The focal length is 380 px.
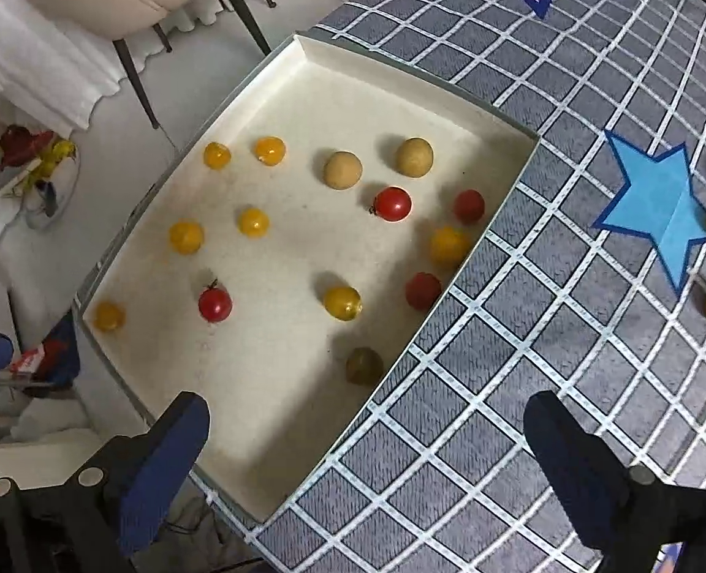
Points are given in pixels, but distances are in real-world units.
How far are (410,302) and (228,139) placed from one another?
0.193 meters

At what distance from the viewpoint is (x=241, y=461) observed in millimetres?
225

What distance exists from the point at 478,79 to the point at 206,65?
47.04 inches

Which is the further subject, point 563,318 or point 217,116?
point 217,116

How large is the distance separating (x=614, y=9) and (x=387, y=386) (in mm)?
443

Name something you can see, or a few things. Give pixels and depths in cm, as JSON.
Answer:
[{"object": "dark olive-coloured fruit", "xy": [364, 365], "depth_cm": 20.7}, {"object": "checked tablecloth", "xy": [497, 452], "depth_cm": 20.0}, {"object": "tray", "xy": [314, 54], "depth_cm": 27.2}]

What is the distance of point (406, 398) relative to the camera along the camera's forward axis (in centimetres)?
21.8

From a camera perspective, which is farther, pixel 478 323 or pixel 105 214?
pixel 105 214

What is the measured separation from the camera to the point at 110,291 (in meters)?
0.256

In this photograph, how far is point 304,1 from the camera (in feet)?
3.496

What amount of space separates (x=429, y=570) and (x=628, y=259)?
9.67 inches

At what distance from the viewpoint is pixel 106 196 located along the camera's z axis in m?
1.045

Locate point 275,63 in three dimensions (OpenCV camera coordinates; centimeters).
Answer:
(-6.4, -18.1, 26.3)

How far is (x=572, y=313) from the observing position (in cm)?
20.8

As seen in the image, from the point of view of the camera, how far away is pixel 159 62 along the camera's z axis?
115.3cm

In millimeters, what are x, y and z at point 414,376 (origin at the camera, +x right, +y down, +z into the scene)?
(37, 54, 219)

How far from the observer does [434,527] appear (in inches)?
7.75

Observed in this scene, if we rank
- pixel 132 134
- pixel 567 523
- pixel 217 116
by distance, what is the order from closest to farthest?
pixel 567 523
pixel 217 116
pixel 132 134
